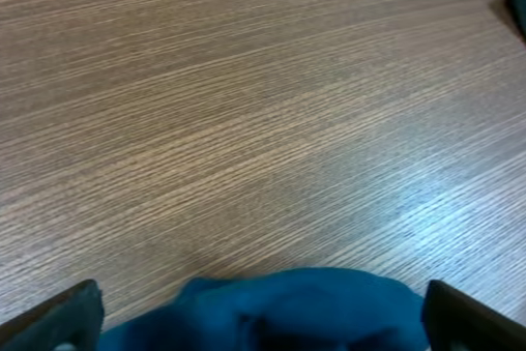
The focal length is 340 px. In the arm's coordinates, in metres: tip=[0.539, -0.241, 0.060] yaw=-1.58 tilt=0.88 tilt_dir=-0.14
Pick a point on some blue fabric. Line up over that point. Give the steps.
Blue fabric: pixel (317, 315)
Spot straight below the gripper: (243, 305)
Gap right in the picture ≈ 0.031 m
Gap up in the picture ≈ -0.003 m
Picture right, in the arm's axes = (cos(yaw), sin(yaw)) = (cos(-1.58), sin(-1.58)) = (-0.009, -1.000)
Picture up, in the arm's axes = (-sin(yaw), cos(yaw)) = (1.000, -0.009)
Move = gap right · picture right + gap up · picture up = 0.031 · (-0.009, -1.000) + (-0.003) · (1.000, -0.009) = (-0.003, -0.031) m
New position = tip + move = (0.539, -0.241) + (-0.003, -0.031) = (0.536, -0.272) m
Distance to move = √((-0.003)² + (-0.031)²) = 0.031 m
Lined up already (within 0.02 m)? 0.031 ≥ 0.02, so no
